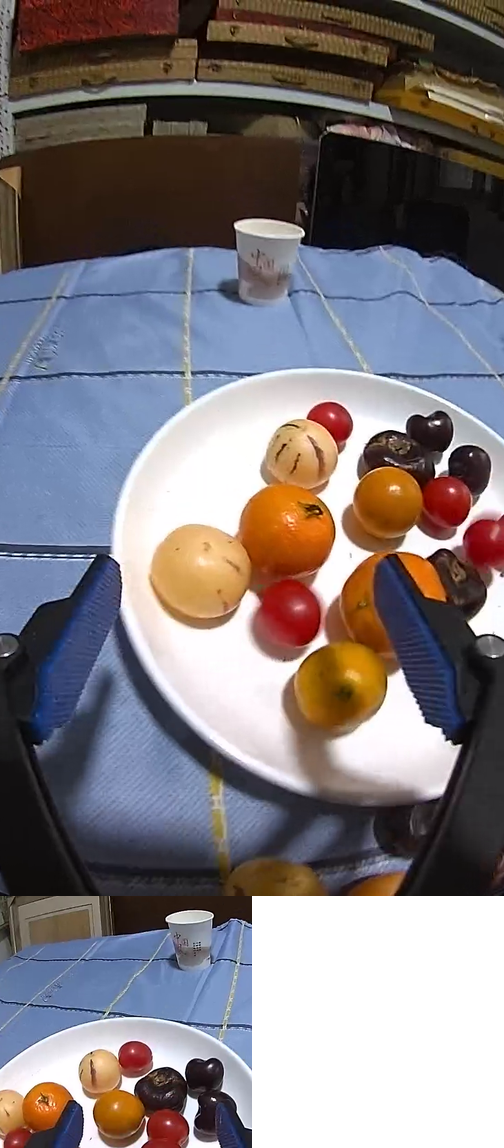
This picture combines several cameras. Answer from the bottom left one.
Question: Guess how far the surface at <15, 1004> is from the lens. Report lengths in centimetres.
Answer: 47.0 centimetres or so.

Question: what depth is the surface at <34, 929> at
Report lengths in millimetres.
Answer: About 1458 millimetres.

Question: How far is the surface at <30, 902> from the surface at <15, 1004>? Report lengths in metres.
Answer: That's roughly 1.186 metres.

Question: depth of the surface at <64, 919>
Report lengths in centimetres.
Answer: It's 137.2 centimetres away.

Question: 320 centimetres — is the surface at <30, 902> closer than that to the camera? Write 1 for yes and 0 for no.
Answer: 1

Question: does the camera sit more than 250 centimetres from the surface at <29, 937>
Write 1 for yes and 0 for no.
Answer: 0

